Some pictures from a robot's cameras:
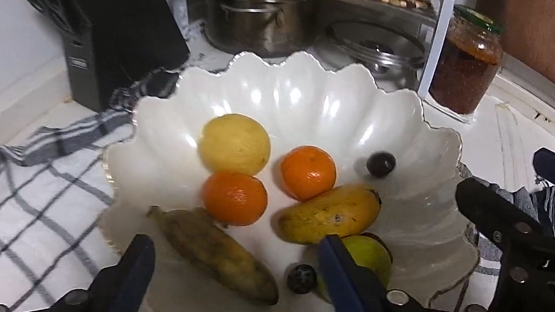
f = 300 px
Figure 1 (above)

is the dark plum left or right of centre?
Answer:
right
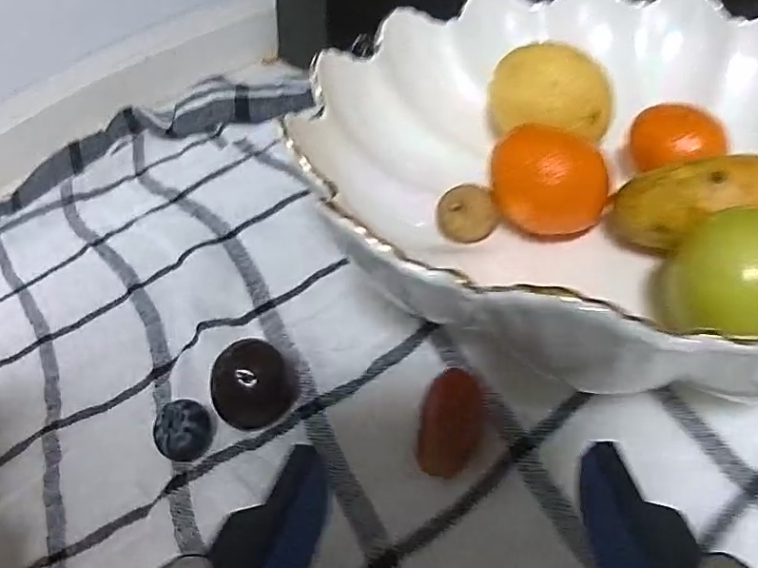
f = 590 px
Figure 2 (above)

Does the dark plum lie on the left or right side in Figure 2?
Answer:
left
